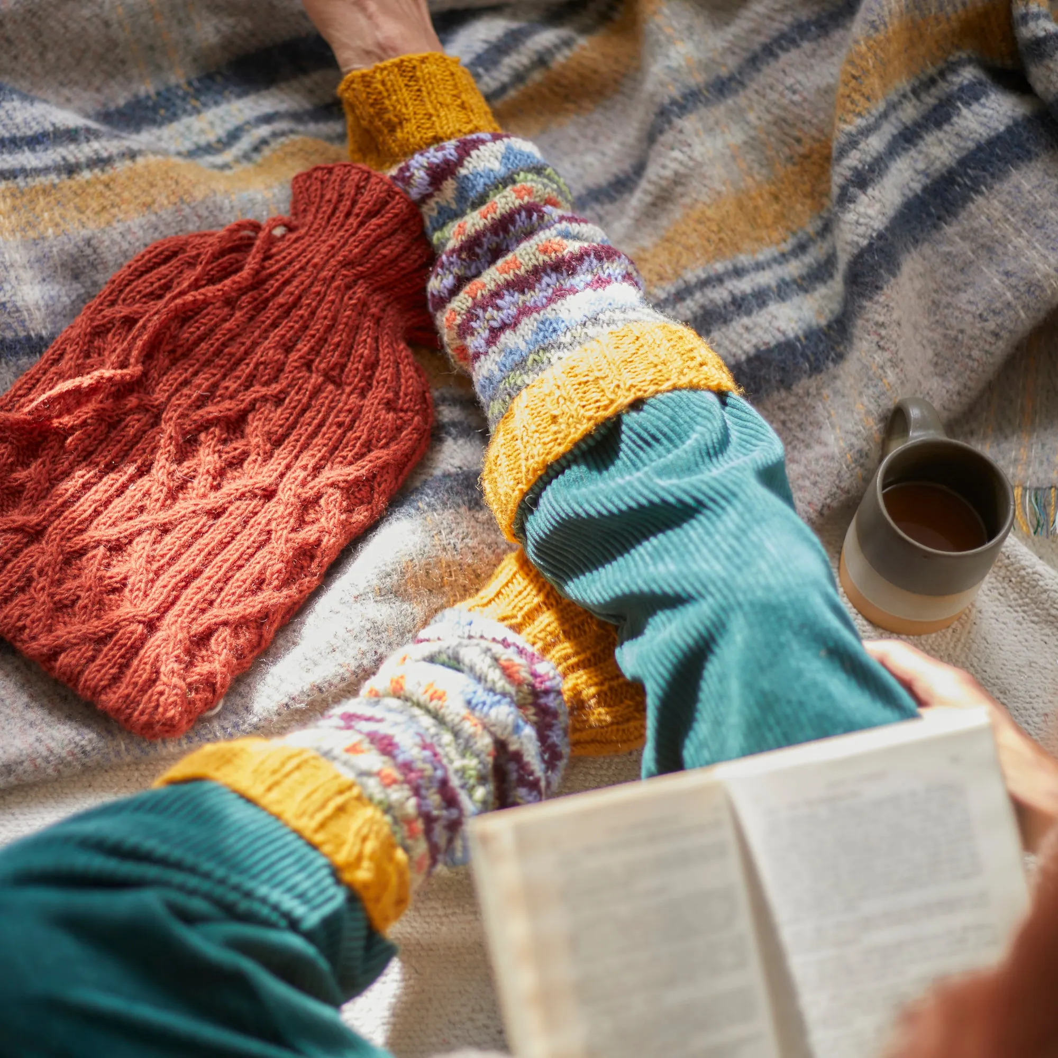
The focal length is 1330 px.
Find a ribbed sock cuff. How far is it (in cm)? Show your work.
Position in the image: (313, 814)
Opposite edges: (213, 742), (408, 884)
Apparent size = √((408 − 213)² + (884 − 742)²) = 241 px
True size ≈ 12.1 cm
Distance = focal length × true size ÷ apparent size = 1330 × 12.1 ÷ 241 = 66.8 cm
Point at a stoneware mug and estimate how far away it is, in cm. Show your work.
Position in the image: (923, 526)
Opposite edges: (900, 634), (932, 405)
Apparent size = √((932 − 900)² + (634 − 405)²) = 231 px
True size ≈ 14.4 cm
Distance = focal length × true size ÷ apparent size = 1330 × 14.4 ÷ 231 = 82.9 cm
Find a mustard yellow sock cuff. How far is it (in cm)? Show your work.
Position in the image: (589, 402)
Opposite edges: (481, 476), (693, 332)
Apparent size = √((693 − 481)² + (476 − 332)²) = 256 px
True size ≈ 15.0 cm
Distance = focal length × true size ÷ apparent size = 1330 × 15.0 ÷ 256 = 77.9 cm
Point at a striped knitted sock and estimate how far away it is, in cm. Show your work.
Position in the image: (408, 756)
Opposite edges: (161, 782), (561, 683)
Apparent size = √((561 − 161)² + (782 − 683)²) = 412 px
True size ≈ 21.9 cm
Distance = focal length × true size ÷ apparent size = 1330 × 21.9 ÷ 412 = 70.7 cm
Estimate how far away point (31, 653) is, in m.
0.79
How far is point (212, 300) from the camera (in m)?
0.86
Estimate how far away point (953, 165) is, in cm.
89.7
